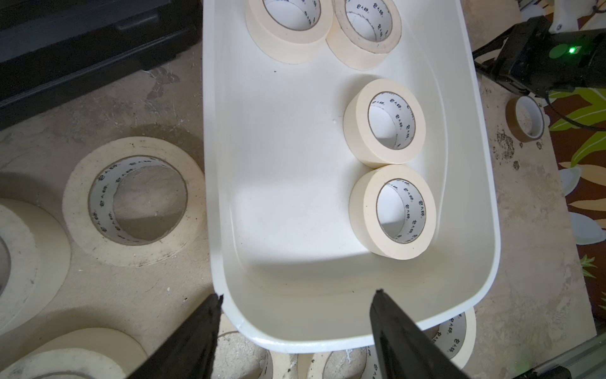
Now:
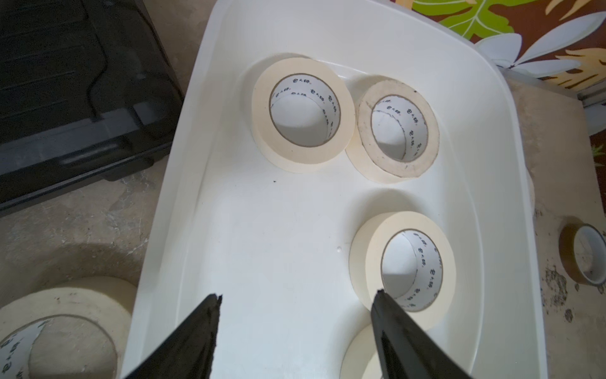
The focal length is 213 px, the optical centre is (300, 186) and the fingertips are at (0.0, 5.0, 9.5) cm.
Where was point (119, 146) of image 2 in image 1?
[159, 17]
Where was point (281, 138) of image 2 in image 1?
[276, 24]
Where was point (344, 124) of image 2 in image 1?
[324, 13]
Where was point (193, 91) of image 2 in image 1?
out of view
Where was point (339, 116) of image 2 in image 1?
[319, 7]
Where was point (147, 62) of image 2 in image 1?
out of view
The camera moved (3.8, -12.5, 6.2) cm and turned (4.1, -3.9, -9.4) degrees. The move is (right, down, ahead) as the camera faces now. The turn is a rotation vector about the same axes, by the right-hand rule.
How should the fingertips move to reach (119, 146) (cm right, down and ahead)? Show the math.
Match in image 1: (159, 17)
Lens distortion: small, but non-square pixels can throw off triangulation
Estimated depth ≈ 15.6 cm
Right of the camera = (x - centre x) · depth / focal length = (119 - 300) · 15.6 / 213 = -13.3 cm
Down from the camera = (y - centre y) · depth / focal length = (146 - 186) · 15.6 / 213 = -2.9 cm
From the fingertips = (right, down, depth) - fingertips = (-13.3, -2.9, 15.6) - (0.0, 5.0, 9.5) = (-13.3, -7.9, 6.1) cm
Between the fingers? no
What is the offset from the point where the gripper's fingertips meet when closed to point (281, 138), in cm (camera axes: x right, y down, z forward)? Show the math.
Match in image 1: (276, 24)
Lens distortion: small, but non-square pixels can throw off triangulation
Estimated depth ≈ 21.6 cm
Right of the camera ≈ -2.0 cm
Down from the camera ≈ -4.5 cm
From the fingertips = (right, down, depth) - fingertips = (-2.0, -4.5, 21.6) - (0.0, 5.0, 9.5) = (-2.0, -9.5, 12.1) cm
Between the fingers? no
